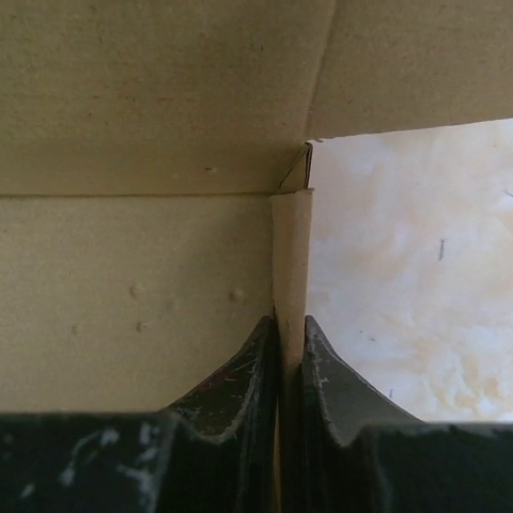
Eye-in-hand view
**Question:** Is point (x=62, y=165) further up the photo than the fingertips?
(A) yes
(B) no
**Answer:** A

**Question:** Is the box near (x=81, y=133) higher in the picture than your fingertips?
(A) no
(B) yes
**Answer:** B

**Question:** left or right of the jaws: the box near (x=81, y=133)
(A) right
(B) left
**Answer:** B

